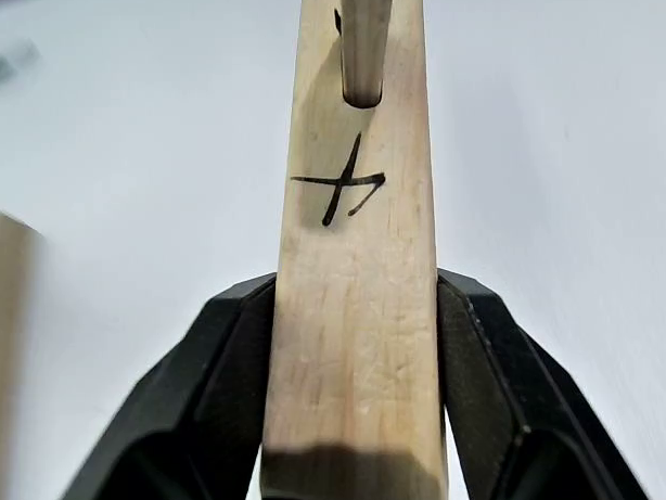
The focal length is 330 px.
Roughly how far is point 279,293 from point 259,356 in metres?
0.016

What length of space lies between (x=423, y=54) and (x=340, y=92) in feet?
0.097

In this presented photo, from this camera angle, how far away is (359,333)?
81 millimetres

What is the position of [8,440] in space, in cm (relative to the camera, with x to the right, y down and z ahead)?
(-15.8, 9.3, 16.0)

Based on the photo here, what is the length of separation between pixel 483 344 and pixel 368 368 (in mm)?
28

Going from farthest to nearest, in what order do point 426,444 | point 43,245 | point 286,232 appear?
1. point 43,245
2. point 286,232
3. point 426,444

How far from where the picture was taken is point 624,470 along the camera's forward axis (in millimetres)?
47

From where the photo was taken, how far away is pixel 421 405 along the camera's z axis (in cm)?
7.4

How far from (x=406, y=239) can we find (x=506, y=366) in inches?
1.57

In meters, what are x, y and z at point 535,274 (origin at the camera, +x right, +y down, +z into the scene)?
(0.103, 0.013, 0.164)

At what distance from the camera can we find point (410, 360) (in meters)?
0.074

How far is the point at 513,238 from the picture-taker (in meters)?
0.174

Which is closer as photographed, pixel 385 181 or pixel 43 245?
pixel 385 181

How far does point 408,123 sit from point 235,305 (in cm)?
7.1

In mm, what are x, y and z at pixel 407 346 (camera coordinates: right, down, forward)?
(17, 23, 75)

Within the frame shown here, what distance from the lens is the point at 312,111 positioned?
104mm

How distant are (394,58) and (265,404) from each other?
10.7 cm

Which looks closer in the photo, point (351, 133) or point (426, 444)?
point (426, 444)

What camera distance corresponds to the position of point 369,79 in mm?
94

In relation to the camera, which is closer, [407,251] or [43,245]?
[407,251]

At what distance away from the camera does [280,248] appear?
3.60 inches

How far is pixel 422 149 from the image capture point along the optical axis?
9.6cm

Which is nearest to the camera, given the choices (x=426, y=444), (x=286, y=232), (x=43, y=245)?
(x=426, y=444)
